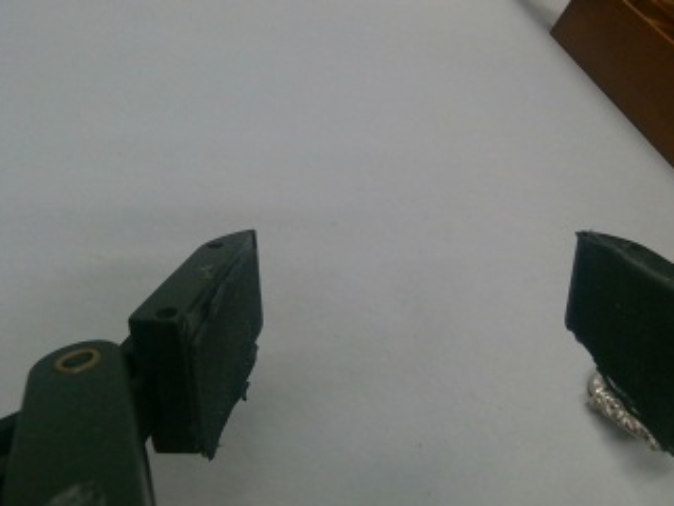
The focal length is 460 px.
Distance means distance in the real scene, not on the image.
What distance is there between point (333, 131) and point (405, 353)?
10.4 centimetres

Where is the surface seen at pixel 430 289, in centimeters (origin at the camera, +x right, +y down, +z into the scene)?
(3.3, 1.3, 16.0)

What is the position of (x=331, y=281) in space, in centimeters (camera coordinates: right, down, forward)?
(-0.1, 0.9, 15.0)

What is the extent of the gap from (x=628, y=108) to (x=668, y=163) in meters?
0.052

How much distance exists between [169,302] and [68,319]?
0.068 meters

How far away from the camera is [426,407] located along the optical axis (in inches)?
5.20

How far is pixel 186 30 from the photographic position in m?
0.212

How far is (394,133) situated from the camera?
213mm

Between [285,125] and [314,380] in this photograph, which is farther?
[285,125]

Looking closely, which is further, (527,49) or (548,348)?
(527,49)

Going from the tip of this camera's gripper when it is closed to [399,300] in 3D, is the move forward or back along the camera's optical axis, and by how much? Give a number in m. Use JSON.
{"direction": "forward", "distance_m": 0.042}

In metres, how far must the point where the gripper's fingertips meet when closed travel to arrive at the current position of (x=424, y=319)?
0.047

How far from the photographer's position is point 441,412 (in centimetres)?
13.3

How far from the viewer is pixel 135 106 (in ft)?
0.567

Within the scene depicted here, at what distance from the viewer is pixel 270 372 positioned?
12.5 centimetres

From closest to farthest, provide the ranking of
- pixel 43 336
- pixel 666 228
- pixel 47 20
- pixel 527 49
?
pixel 43 336, pixel 47 20, pixel 666 228, pixel 527 49

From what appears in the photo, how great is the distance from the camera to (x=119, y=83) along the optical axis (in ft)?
0.582

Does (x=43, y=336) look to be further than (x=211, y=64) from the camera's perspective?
No

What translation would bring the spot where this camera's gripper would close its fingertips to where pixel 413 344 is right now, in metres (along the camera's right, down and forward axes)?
(0.007, 0.027, 0.034)

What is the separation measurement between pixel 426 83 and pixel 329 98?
0.071 m

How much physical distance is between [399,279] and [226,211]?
0.205 ft

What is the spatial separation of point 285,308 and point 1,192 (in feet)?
0.285

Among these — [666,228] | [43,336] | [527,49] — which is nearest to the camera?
[43,336]

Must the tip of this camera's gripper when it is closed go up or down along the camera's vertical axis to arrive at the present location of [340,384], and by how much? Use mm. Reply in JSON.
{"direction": "down", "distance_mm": 35}

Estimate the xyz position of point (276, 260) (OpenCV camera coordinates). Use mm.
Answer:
(-19, 2, 148)

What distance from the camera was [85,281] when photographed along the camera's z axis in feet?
0.415

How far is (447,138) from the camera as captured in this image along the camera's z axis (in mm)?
224
